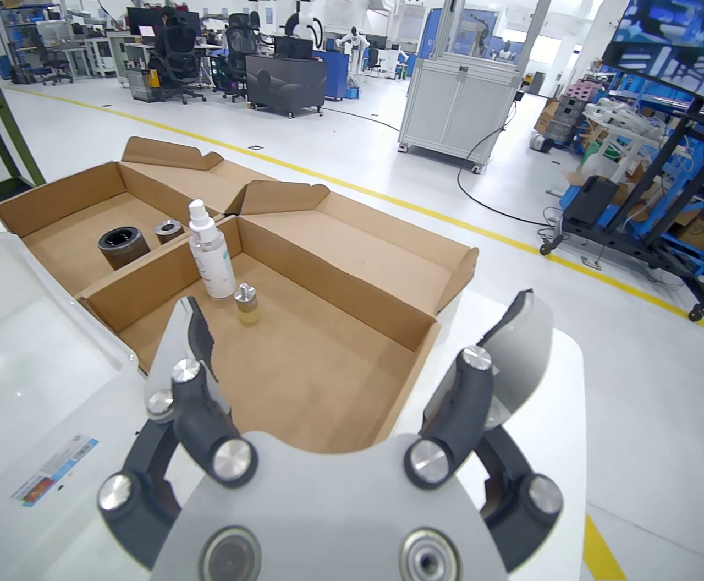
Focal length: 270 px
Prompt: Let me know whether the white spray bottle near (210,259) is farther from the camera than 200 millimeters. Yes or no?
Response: Yes

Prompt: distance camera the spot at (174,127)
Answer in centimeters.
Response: Roughly 268.6 centimeters

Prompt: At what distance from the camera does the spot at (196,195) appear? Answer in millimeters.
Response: Roughly 440 millimeters

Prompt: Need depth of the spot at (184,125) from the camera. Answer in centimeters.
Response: Roughly 278.2 centimeters

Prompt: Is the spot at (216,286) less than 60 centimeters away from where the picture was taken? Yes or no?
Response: Yes

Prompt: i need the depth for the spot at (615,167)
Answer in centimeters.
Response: Roughly 166.6 centimeters

